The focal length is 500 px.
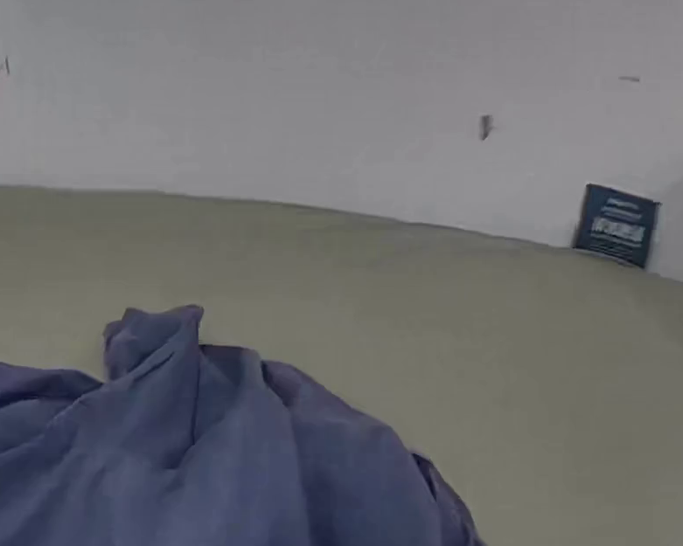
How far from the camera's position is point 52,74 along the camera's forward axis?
854mm

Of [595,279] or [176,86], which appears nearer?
[595,279]

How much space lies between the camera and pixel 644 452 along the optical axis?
391 mm

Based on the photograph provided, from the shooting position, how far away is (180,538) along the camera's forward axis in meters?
0.201

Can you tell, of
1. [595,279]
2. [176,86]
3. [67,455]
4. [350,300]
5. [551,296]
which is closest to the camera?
[67,455]

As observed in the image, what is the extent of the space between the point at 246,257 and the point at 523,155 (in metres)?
0.568

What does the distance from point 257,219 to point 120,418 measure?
0.569 m

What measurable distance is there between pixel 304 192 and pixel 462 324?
0.485 meters

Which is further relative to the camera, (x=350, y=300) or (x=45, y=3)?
(x=45, y=3)

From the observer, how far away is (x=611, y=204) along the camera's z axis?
36.00 inches

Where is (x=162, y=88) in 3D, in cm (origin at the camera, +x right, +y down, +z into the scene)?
(-32.2, -36.2, 87.0)

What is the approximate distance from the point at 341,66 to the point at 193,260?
1.527 feet

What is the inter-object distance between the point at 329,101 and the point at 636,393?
0.672 metres

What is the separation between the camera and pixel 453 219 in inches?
37.49

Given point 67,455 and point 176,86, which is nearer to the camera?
point 67,455

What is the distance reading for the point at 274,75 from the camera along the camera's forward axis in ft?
2.819

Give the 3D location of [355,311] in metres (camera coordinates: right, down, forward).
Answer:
(0.016, 0.042, 0.547)

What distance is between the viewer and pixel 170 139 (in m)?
0.908

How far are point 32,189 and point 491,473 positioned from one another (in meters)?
0.985

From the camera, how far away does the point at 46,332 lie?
1.380 feet

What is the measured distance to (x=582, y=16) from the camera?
78.8cm

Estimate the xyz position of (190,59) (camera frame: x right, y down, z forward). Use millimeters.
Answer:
(-259, -405, 849)

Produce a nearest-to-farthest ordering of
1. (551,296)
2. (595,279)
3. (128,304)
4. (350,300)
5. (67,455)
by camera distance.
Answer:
(67,455) < (128,304) < (350,300) < (551,296) < (595,279)
